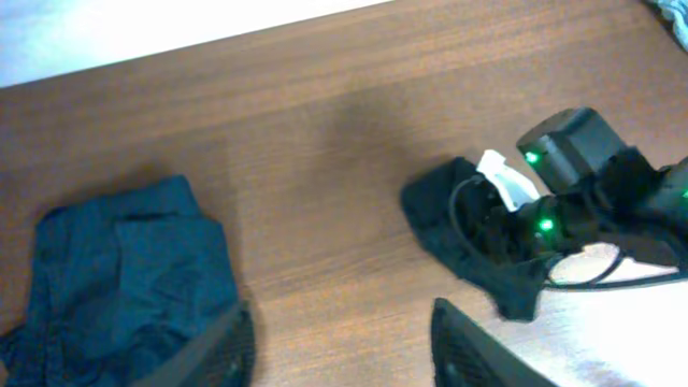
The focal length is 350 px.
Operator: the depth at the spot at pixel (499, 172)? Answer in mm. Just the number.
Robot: 405
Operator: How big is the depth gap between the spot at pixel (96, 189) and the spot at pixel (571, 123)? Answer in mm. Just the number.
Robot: 239
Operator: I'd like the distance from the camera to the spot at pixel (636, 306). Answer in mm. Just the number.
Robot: 464
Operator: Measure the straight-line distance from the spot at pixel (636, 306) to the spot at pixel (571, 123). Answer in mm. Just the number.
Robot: 346
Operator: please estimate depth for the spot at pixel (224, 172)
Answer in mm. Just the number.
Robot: 522
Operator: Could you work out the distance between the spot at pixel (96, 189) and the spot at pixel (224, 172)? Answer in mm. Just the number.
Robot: 197
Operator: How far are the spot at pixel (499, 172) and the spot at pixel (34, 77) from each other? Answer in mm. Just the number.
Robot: 721
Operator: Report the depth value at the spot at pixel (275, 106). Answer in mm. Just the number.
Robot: 541
